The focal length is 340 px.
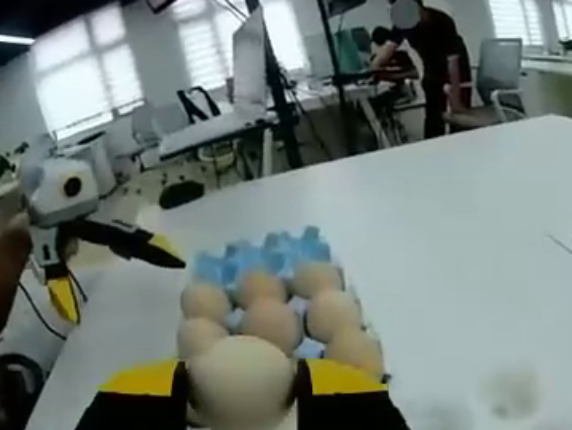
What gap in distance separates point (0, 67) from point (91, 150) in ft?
7.430

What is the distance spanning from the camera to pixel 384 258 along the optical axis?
0.362 metres

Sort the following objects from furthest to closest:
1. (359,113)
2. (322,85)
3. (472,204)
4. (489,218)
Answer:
1. (322,85)
2. (359,113)
3. (472,204)
4. (489,218)

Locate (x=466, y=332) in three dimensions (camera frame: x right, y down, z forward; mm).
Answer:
(152, 96, 239)

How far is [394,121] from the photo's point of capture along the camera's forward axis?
2.371m

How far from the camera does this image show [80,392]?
0.238 metres

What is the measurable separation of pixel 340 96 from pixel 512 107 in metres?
1.153

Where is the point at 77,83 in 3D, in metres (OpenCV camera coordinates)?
(-2.698, -1.741, 3.557)

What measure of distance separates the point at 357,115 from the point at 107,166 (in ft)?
9.572

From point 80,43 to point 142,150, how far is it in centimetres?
179.7

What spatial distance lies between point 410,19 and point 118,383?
2.370m

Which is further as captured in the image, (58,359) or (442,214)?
(442,214)

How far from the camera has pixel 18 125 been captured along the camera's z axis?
137.47 inches

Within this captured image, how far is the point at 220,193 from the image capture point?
2.212ft

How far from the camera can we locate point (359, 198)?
51.8 cm

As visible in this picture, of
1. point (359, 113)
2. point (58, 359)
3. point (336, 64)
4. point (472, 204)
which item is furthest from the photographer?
point (359, 113)

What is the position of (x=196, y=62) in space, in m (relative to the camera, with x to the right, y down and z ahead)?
(-1.077, -1.911, 3.801)

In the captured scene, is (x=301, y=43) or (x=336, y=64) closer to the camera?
(x=336, y=64)

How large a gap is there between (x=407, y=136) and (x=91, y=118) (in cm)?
377.7

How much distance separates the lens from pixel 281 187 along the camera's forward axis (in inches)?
24.95

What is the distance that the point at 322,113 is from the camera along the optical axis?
213.9 centimetres

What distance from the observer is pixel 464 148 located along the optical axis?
0.627m

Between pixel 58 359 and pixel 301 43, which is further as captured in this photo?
pixel 301 43
